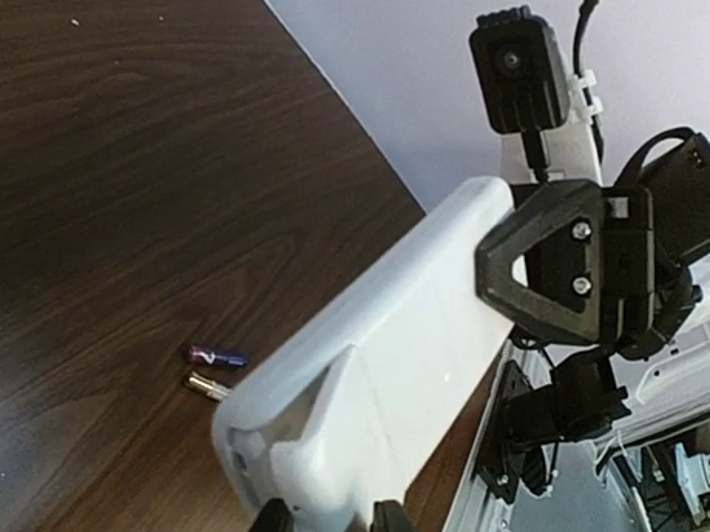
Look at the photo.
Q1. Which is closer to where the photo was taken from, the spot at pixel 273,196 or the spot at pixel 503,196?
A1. the spot at pixel 503,196

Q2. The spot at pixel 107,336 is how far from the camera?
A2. 277 mm

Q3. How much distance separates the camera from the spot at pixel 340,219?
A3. 514 mm

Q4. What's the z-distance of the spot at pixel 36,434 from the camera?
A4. 220 mm

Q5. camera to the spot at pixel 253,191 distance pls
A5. 437 mm

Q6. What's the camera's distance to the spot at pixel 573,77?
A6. 205 mm

